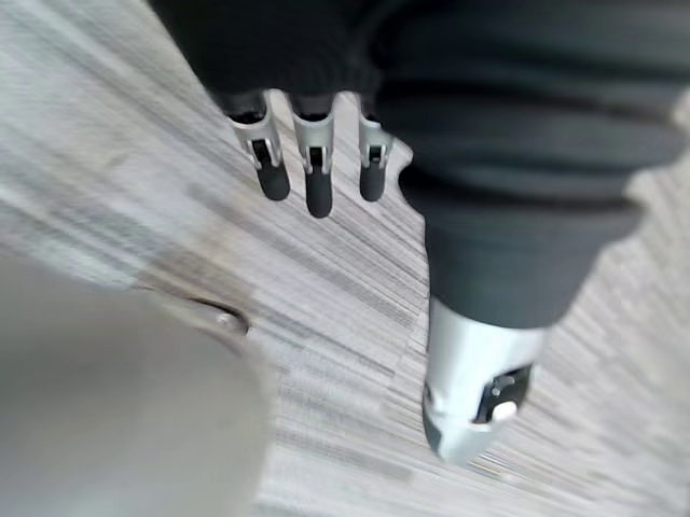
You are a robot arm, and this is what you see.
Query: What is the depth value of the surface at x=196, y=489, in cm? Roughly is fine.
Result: 15 cm
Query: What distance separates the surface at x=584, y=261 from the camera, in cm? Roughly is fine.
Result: 7 cm
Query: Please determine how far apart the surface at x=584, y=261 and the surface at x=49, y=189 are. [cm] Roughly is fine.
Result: 56 cm
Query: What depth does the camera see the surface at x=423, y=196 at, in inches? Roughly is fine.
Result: 3 in
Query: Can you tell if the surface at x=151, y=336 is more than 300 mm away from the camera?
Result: nope
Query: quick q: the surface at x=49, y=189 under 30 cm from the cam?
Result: nope
